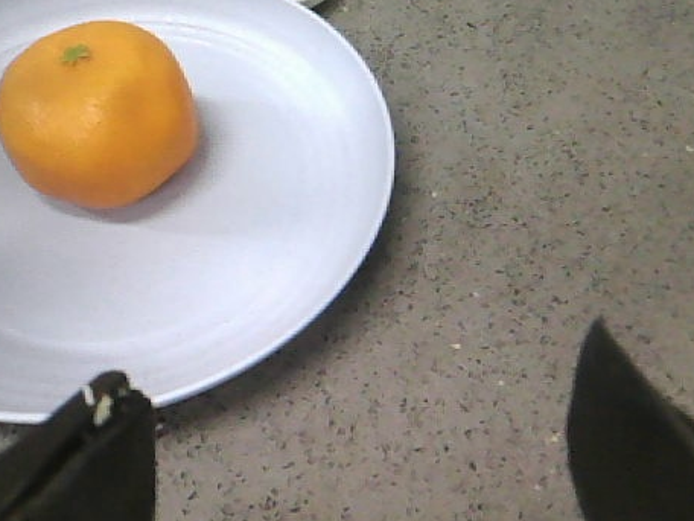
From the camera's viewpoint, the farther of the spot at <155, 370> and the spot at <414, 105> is the spot at <414, 105>.
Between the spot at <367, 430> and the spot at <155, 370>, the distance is 7.6 cm.
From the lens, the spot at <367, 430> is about 26.2 cm away.
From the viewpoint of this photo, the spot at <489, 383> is 27.3 cm away.
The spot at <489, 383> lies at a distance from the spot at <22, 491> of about 21.1 cm.
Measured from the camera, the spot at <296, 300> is 27.0 cm away.
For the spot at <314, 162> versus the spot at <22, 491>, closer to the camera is the spot at <22, 491>.
